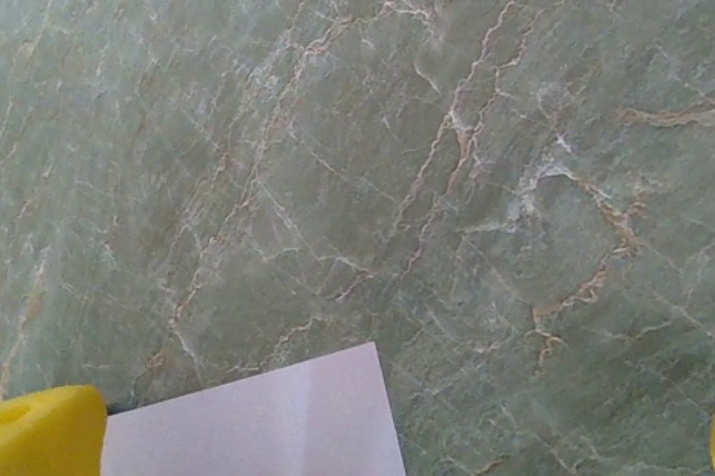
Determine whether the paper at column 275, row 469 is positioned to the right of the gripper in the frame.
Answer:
nope
